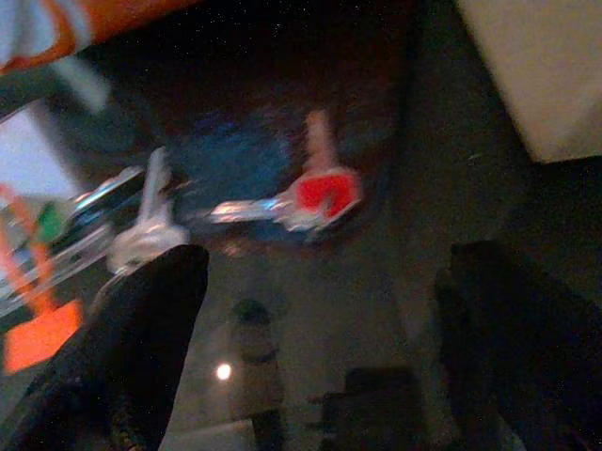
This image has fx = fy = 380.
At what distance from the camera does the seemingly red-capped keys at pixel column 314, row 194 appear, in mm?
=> 131 millimetres
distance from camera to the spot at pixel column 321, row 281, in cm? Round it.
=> 12 centimetres
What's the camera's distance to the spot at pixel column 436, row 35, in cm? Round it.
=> 15 centimetres
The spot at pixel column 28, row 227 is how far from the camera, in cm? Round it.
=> 13 centimetres
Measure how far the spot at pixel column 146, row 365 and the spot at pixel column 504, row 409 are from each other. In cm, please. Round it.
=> 7 centimetres
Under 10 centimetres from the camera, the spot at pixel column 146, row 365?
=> yes
